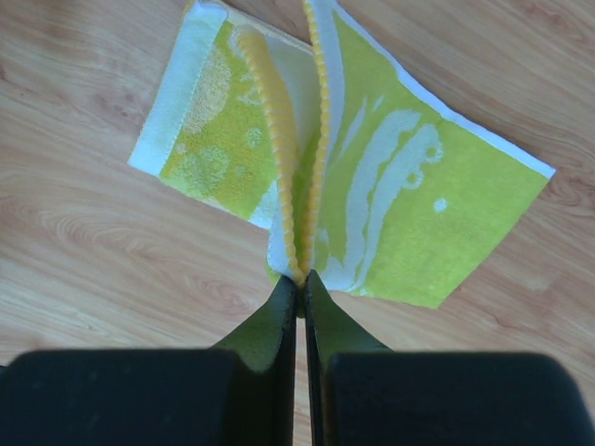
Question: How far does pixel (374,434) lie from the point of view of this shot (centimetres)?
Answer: 3.0 centimetres or so.

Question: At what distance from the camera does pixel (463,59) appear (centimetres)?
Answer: 23.9 centimetres.

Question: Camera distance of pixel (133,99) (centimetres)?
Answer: Maybe 25.1 centimetres.

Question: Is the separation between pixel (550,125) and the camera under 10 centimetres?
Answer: No.

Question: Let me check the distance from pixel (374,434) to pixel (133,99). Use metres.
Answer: It's about 0.264 metres.

